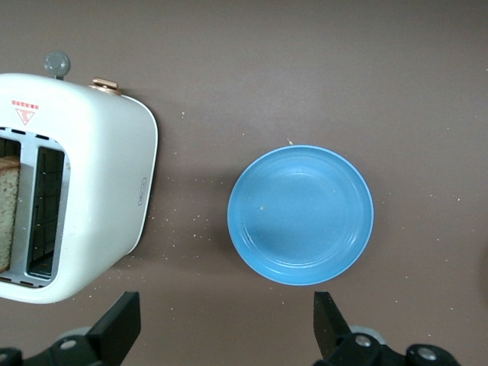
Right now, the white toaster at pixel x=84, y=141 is 7.8 inches from the gripper tips.
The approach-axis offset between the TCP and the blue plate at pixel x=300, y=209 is 10.2 inches.
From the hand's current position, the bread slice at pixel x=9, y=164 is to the left.
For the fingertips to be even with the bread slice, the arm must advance 4.3 inches.
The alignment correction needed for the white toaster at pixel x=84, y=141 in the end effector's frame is 5.4 inches to the left and 3.7 inches up.
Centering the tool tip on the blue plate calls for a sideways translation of 3.4 inches to the right.
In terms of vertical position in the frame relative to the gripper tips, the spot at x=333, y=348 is further down.
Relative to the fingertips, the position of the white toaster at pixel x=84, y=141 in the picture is higher.
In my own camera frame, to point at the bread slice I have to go up.
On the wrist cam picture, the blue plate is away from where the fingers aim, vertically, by 0.3 inches up.
